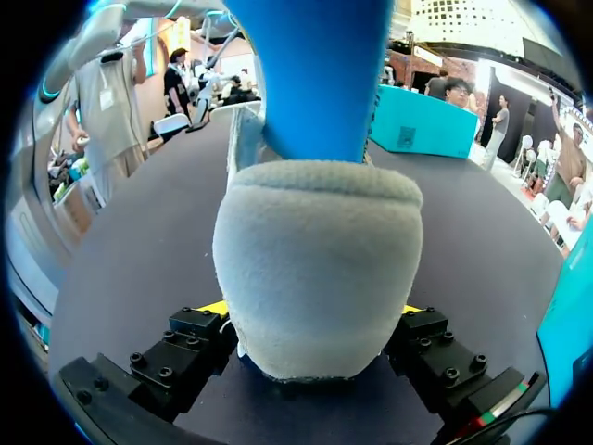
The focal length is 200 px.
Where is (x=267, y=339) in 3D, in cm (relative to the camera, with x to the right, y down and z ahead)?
(-1.5, 4.0, 6.1)

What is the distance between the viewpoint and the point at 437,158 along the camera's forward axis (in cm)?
36.8

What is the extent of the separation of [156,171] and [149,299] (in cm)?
35.2

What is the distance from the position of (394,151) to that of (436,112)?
0.480 ft

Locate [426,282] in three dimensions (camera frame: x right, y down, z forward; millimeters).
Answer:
(103, 47, 144)

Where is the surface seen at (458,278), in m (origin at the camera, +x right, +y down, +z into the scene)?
(0.143, 0.049, 0.143)

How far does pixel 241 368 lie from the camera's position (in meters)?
0.098

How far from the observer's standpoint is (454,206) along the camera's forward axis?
228mm

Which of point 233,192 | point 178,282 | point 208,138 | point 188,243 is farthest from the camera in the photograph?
point 208,138

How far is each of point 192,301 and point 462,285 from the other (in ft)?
0.791

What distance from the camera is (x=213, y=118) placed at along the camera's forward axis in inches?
39.92

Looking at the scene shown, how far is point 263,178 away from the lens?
51 mm

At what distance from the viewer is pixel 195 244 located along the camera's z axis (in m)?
0.177

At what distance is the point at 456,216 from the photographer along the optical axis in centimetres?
21.1

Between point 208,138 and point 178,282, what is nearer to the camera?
point 178,282

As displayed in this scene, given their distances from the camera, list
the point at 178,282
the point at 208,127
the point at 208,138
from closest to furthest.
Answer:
1. the point at 178,282
2. the point at 208,138
3. the point at 208,127

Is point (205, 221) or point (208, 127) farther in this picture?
point (208, 127)

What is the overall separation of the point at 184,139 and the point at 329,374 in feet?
2.394

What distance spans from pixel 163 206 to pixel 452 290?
14.60 inches

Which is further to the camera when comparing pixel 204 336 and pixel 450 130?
pixel 450 130

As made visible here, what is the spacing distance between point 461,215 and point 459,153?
0.312 m

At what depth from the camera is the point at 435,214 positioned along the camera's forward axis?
0.701ft

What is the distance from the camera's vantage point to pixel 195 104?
88.57 inches
